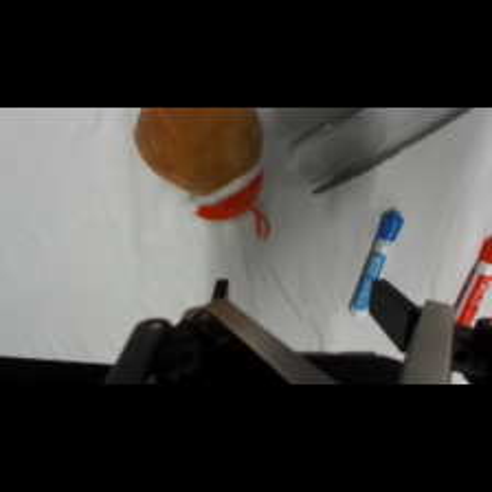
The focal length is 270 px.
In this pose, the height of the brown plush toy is 3 inches.
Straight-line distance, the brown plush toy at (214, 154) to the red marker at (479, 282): 12 inches.
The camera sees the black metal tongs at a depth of 10 inches.
